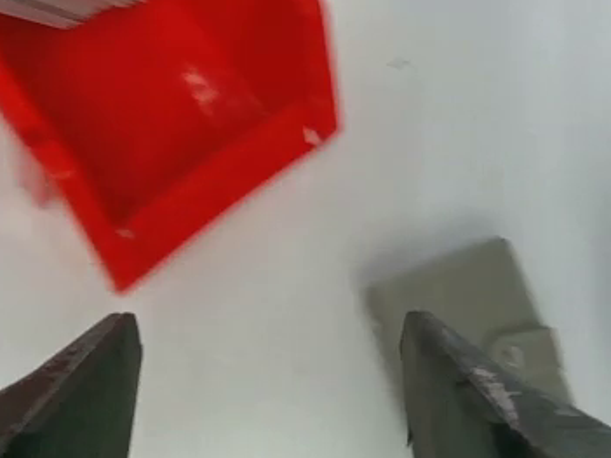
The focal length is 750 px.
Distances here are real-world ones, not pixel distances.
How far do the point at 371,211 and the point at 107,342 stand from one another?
0.796 feet

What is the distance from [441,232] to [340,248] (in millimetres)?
53

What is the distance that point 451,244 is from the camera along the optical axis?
367 millimetres

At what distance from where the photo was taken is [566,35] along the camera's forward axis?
415 mm

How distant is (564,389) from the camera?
35.6 centimetres

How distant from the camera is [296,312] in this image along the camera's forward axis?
33.5 centimetres

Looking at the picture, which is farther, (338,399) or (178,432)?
(338,399)

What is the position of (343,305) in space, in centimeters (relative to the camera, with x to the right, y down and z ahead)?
(1.7, 3.5, 34.2)

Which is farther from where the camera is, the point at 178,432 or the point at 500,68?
the point at 500,68

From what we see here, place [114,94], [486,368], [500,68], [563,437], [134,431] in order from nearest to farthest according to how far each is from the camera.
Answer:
[563,437] < [486,368] < [134,431] < [114,94] < [500,68]

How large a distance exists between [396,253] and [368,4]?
0.416 feet

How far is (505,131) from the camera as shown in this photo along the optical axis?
0.39 meters

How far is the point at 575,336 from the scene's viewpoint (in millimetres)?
378

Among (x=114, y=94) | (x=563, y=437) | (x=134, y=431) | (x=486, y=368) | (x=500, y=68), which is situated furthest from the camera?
(x=500, y=68)

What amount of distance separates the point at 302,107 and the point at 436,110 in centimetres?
9.6

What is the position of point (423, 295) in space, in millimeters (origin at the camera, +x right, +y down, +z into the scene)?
(54, 30, 346)

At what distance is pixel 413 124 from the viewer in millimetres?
373

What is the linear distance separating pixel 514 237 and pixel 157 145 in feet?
0.59

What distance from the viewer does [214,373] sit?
0.32 m

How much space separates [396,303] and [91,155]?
0.488 feet

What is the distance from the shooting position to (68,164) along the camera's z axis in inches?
9.62

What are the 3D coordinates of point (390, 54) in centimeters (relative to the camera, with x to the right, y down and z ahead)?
(4.2, -8.7, 37.7)

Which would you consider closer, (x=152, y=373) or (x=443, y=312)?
(x=152, y=373)
